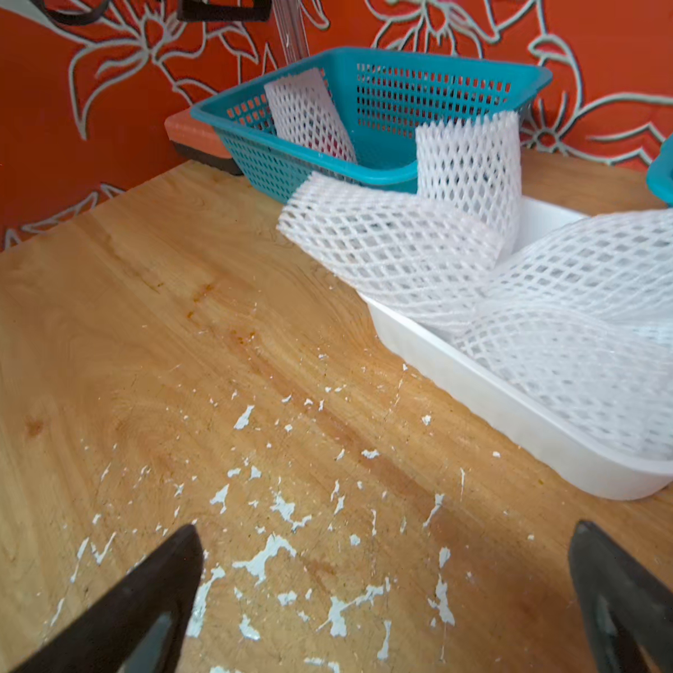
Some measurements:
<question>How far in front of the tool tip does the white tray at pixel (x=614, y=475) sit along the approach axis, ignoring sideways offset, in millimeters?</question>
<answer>Approx. 71 mm.</answer>
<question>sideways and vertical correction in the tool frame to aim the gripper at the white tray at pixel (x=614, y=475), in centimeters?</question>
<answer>Shift 10.8 cm to the right and 5.2 cm down.</answer>
